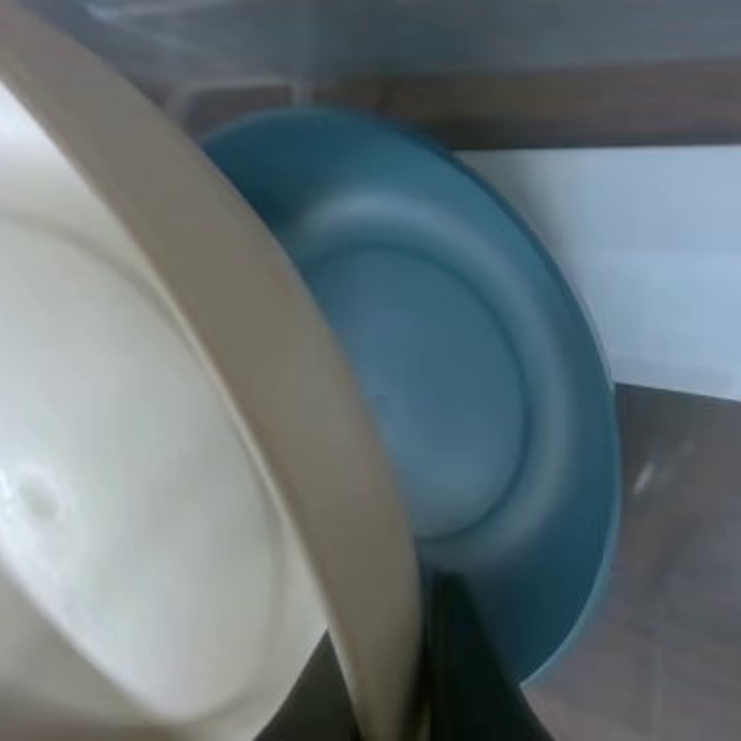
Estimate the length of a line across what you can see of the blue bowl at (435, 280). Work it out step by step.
Actual size ≈ 17.0 cm
Edges: (332, 111), (592, 611)
Size in pixels = √((592 - 332)² + (611 - 111)²) = 564 px
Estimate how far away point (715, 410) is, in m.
0.201
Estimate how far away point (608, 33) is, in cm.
19.2
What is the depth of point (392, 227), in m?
0.233
